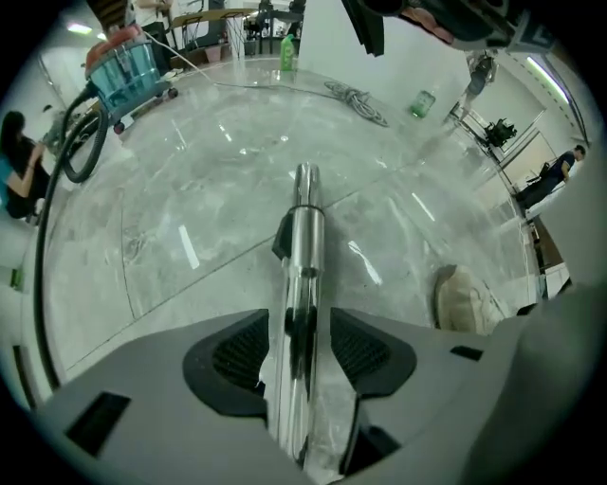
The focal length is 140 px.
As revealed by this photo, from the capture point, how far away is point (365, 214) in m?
0.192

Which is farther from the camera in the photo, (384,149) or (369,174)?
(384,149)

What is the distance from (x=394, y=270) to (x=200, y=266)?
23.4 cm

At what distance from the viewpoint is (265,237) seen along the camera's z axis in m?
0.162

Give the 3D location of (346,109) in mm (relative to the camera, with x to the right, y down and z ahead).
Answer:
(138, -400, 343)

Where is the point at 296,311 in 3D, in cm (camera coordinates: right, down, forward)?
(-0.4, 5.4, 10.0)

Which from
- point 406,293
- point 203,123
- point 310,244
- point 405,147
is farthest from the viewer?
point 405,147

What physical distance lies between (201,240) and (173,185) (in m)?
0.124

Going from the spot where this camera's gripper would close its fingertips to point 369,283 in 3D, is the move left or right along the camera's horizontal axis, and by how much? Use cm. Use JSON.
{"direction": "right", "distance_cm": 7.1}

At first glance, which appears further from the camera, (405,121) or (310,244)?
(405,121)

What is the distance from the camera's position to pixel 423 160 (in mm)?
293

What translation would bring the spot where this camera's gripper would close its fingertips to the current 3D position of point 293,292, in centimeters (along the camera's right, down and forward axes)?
(-1.5, -1.0, 0.3)

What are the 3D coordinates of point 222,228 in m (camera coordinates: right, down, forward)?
(-0.095, -0.012, 0.160)

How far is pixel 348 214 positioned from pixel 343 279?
0.088 metres

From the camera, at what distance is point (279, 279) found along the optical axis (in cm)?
14.7

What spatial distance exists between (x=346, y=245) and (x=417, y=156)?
1.209ft

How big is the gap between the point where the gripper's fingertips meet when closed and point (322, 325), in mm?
51

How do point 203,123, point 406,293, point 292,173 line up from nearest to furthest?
point 406,293 → point 292,173 → point 203,123

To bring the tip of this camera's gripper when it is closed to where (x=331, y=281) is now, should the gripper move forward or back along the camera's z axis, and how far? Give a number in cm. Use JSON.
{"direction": "forward", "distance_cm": 4.2}

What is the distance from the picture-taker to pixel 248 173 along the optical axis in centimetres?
19.6

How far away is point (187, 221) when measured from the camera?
6.20 inches

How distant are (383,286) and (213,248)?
20.6 cm

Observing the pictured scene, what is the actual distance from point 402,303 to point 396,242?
82 millimetres

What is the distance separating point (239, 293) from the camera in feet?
0.448

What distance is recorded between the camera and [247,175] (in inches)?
7.63

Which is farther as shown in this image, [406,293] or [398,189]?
[398,189]

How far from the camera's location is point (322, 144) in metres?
0.244
